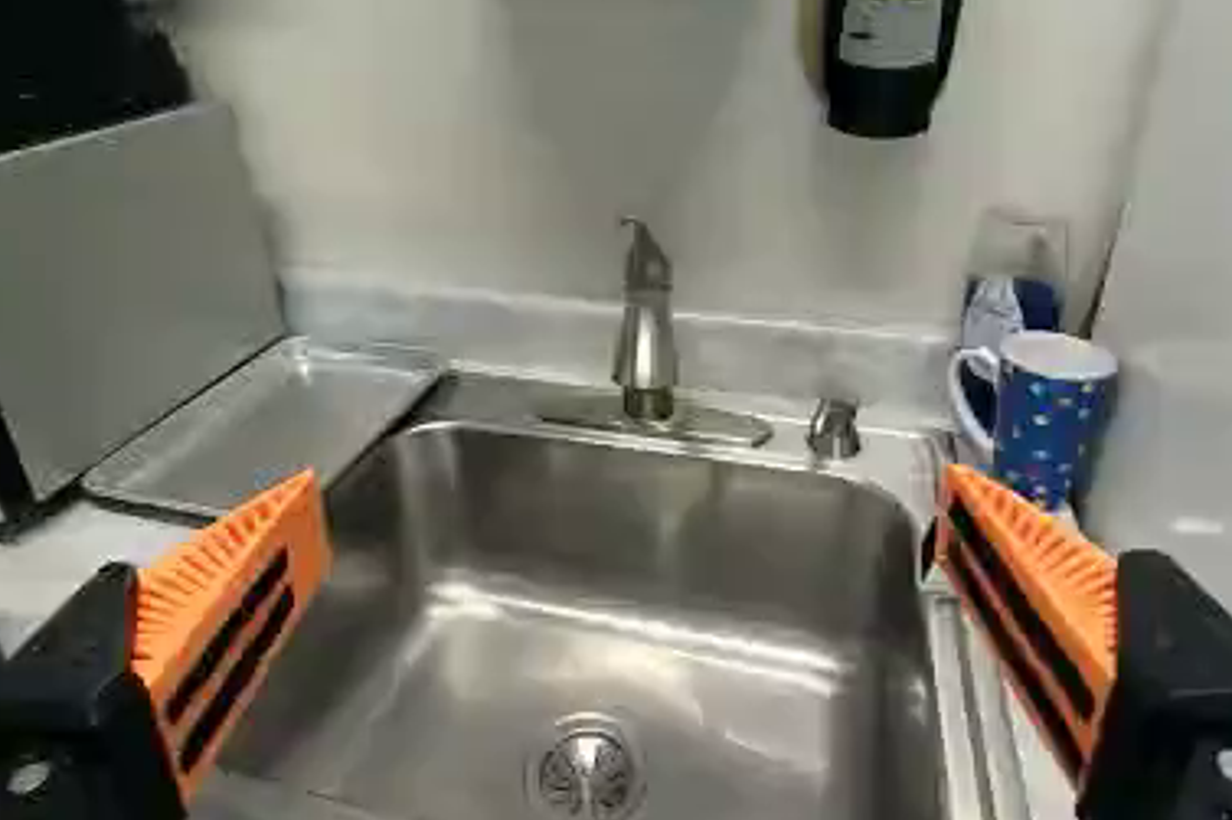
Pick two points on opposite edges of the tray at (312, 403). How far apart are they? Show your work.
Actual size ~ 33.5 cm
Opposite edges: (152, 511), (400, 346)
Size in the image = sqrt((400 - 152)**2 + (511 - 346)**2) = 298 px
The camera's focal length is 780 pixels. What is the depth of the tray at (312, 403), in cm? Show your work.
Depth = focal length * actual size / size in the image = 780 * 33.5 / 298 = 87.7 cm
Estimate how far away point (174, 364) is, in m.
0.817
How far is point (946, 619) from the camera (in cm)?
58.4
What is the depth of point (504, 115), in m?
0.859
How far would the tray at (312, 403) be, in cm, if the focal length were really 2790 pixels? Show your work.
Depth = focal length * actual size / size in the image = 2790 * 33.5 / 298 = 313.6 cm
